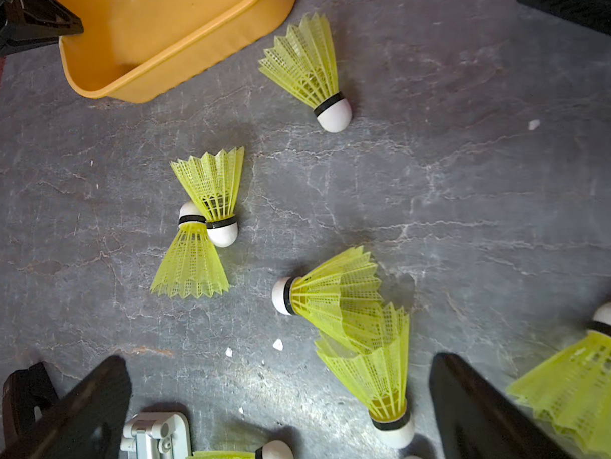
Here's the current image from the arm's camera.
gripper translation to the shuttlecock at pixel column 299, row 66: right: 15 millimeters; up: 46 millimeters; forward: 214 millimeters
